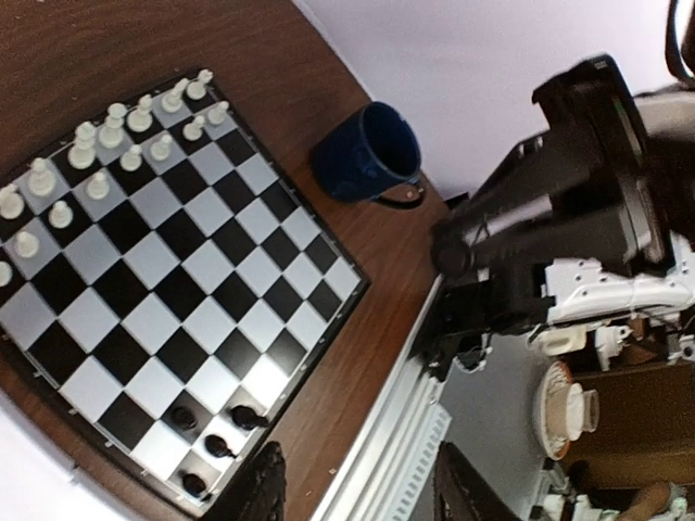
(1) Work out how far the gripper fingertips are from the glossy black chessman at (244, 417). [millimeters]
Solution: The fingertips are 183 mm from the glossy black chessman at (244, 417).
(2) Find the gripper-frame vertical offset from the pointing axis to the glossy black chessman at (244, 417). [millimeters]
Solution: The up/down move of the end effector in its own frame that lines it up with the glossy black chessman at (244, 417) is 113 mm down.
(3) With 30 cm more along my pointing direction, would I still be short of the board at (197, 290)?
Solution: no
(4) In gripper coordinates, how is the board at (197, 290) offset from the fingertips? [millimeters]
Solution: Measured from the fingertips in the gripper frame, the board at (197, 290) lies 121 mm to the left, 31 mm down and 161 mm forward.
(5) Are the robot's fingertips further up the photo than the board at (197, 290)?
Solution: No.
